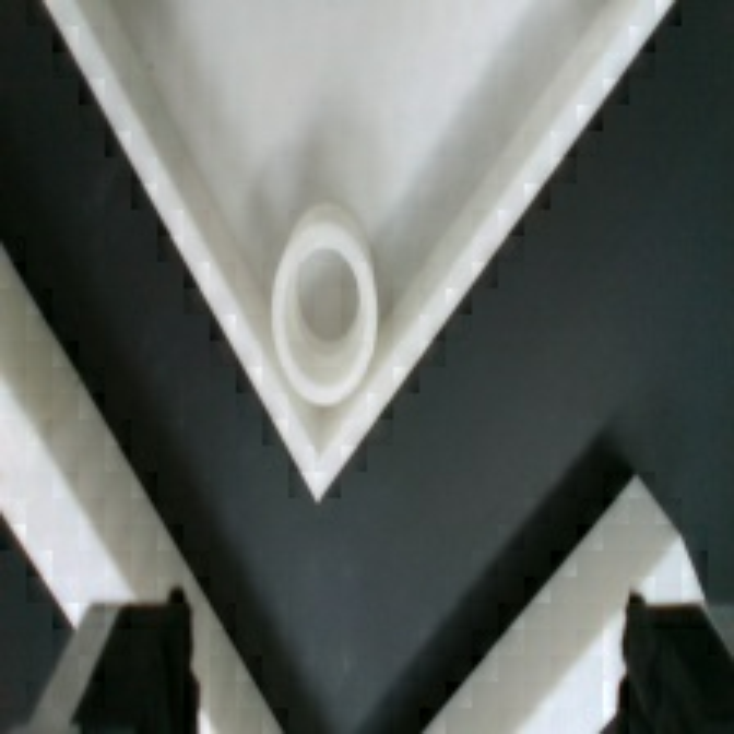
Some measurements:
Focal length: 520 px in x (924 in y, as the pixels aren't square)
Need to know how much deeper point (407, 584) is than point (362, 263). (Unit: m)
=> 0.049
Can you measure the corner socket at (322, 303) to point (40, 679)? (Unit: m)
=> 0.142
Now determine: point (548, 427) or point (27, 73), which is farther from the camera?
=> point (548, 427)
